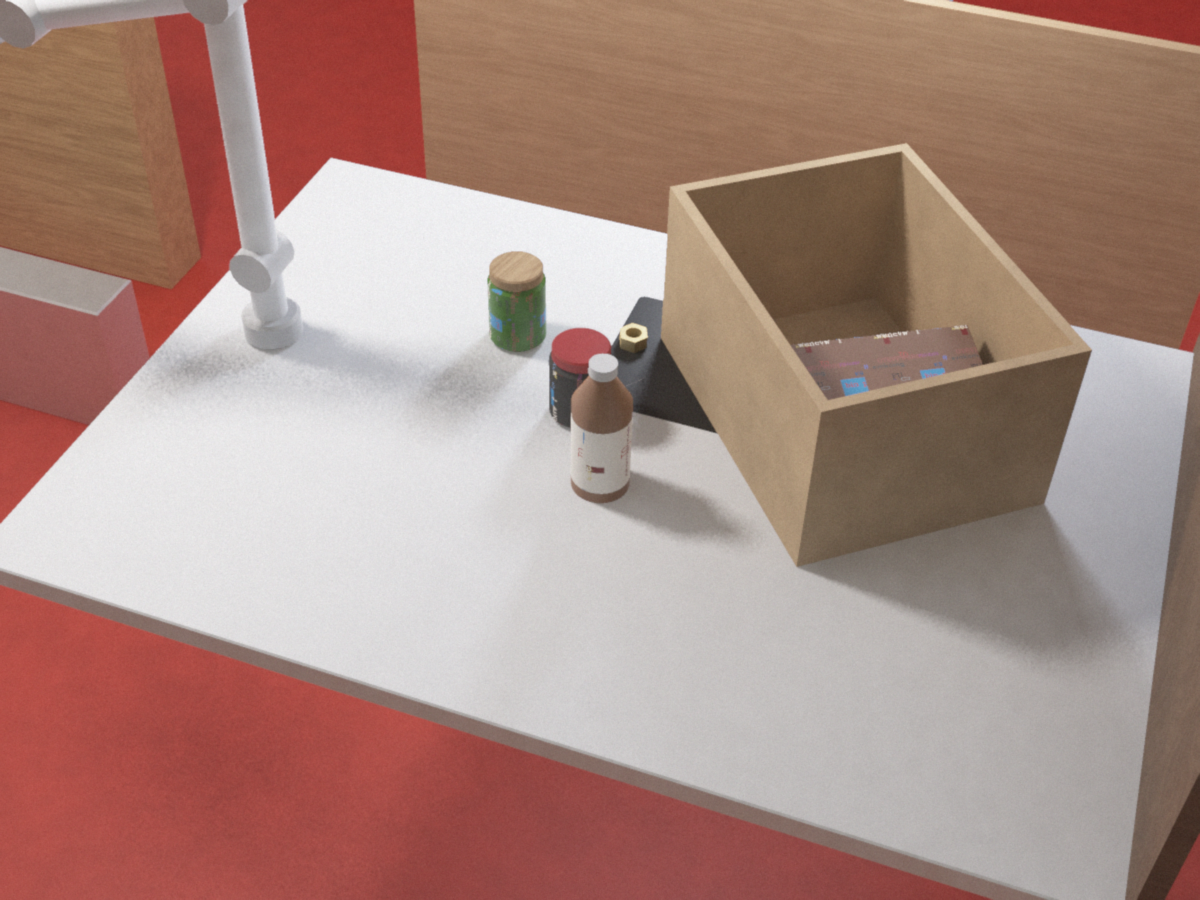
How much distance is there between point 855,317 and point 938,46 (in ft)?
1.431

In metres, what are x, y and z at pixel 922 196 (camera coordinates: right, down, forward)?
(0.373, -0.294, 1.775)

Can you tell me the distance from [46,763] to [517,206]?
1258 millimetres

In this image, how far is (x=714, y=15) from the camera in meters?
2.164

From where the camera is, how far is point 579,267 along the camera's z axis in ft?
6.523

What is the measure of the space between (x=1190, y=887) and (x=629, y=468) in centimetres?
134.3

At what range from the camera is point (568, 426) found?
1756 mm

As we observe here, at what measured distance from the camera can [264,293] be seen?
71.33 inches

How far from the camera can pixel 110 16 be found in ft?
5.169

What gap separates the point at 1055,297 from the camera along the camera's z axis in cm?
227.1

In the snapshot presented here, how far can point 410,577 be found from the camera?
1594 millimetres

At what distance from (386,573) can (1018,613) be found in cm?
65.4

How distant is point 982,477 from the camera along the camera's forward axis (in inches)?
63.77

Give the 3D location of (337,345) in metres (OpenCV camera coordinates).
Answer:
(-0.319, -0.127, 1.865)

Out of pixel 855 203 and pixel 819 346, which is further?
pixel 855 203

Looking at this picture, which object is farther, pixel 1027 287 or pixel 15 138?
pixel 15 138

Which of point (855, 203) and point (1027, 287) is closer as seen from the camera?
point (1027, 287)

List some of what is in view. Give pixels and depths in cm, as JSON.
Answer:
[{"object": "nut", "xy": [633, 338], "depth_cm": 185.8}, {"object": "jar", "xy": [516, 301], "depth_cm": 180.2}]
